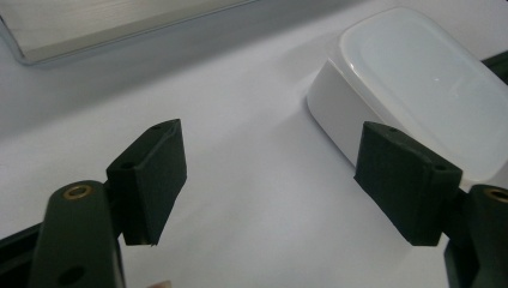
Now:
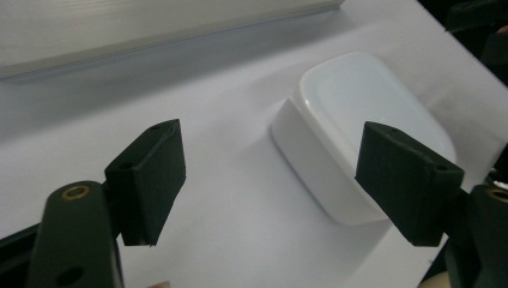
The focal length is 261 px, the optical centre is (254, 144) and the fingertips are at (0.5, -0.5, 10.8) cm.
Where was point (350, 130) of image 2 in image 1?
[403, 95]
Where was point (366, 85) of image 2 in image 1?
[414, 45]
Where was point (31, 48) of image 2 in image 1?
[54, 30]
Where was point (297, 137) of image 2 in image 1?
[339, 106]
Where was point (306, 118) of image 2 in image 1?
[350, 82]
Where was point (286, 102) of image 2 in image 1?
[323, 69]
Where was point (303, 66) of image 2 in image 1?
[337, 32]
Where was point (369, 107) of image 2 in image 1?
[421, 68]
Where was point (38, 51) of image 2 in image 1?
[61, 32]
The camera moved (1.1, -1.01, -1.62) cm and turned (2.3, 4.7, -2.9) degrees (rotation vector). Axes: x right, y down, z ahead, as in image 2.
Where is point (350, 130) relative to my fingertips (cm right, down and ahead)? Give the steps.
Same point in image 1: (403, 95)
Lens distortion: small
With the camera's turn undone = (403, 95) rotated by (-2.3, -4.7, 2.9) degrees = (377, 114)
Disparity in x = 377 - 350 = 27 px
Pixels from centre = 377 - 254 = 123 px
Depth = (focal length * move right - pixels from centre * move ahead) / disparity = (261 * 1.1 - 123 * (-1.62)) / 27 = (287.1 - (-199.26)) / 27 = 486.36 / 27 = 18.0 cm
Right of the camera = (x - centre x) * depth / focal length = (350 - 254) * 18.0 / 261 = 6.6 cm
Down from the camera = (y - centre y) * depth / focal length = (130 - 144) * 18.0 / 261 = -1.0 cm
From the fingertips = (right, down, depth) - fingertips = (6.6, -1.0, 18.0) - (0.5, -0.5, 10.8) = (6.1, -0.5, 7.2) cm
Would closing now pinch that exact spot? no
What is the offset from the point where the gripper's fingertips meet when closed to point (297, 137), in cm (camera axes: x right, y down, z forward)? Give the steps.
Same point in image 1: (339, 106)
Lens distortion: small
With the camera's turn undone = (339, 106) rotated by (-2.3, -4.7, 2.9) degrees = (317, 121)
Disparity in x = 317 - 297 = 20 px
Pixels from centre = 317 - 254 = 63 px
Depth = (focal length * move right - pixels from centre * move ahead) / disparity = (261 * 1.1 - 63 * (-1.62)) / 20 = (287.1 - (-102.06)) / 20 = 389.16 / 20 = 19.5 cm
Right of the camera = (x - centre x) * depth / focal length = (297 - 254) * 19.5 / 261 = 3.2 cm
Down from the camera = (y - centre y) * depth / focal length = (137 - 144) * 19.5 / 261 = -0.5 cm
From the fingertips = (right, down, depth) - fingertips = (3.2, -0.5, 19.5) - (0.5, -0.5, 10.8) = (2.7, 0.0, 8.7) cm
Would closing now pinch that exact spot? no
